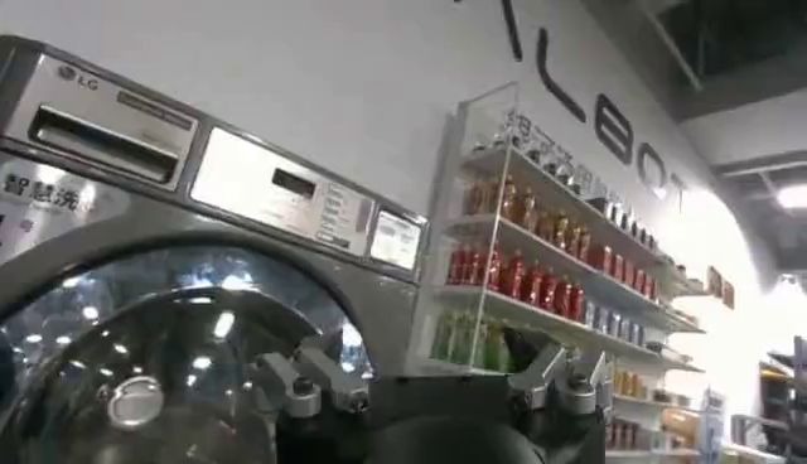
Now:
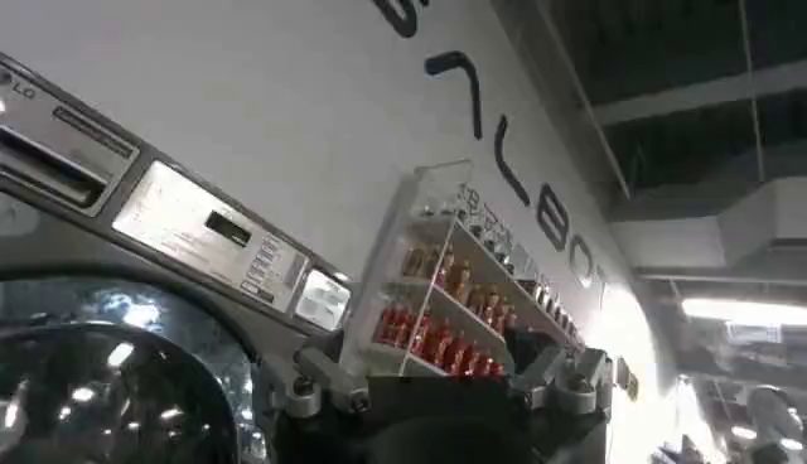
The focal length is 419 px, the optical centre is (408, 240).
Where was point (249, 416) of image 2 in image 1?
[350, 357]
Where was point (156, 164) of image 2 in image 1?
[216, 131]
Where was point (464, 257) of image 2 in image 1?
[526, 185]
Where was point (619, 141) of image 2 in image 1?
[678, 27]
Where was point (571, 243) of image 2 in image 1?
[639, 153]
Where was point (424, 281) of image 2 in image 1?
[488, 216]
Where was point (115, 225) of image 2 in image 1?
[193, 195]
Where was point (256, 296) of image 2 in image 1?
[333, 244]
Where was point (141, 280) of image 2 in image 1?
[230, 244]
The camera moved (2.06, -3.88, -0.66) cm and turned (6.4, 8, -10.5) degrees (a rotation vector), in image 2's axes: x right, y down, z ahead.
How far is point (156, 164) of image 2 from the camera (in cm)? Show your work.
Same point in image 1: (216, 131)
Lens distortion: small
Corrected for the turn = (216, 131) rotated by (-6.4, -8, 10.5) degrees = (168, 134)
Disparity in y = 134 - 164 = -30 px
Pixels from centre = 134 - 240 = -106 px
Depth = (focal length × move down - pixels from centre × move ahead) / disparity = (419 × (-3.88) - (-106) × (-0.66)) / (-30) = (-1625.72 - 69.96) / (-30) = -1695.68 / (-30) = 56.5 cm
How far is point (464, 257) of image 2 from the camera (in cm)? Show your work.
Same point in image 1: (526, 185)
Lens distortion: small
Corrected for the turn = (526, 185) rotated by (-6.4, -8, 10.5) degrees = (468, 249)
Disparity in y = 249 - 257 = -8 px, too small to triangulate
Estimated depth ≈ 206.4 cm
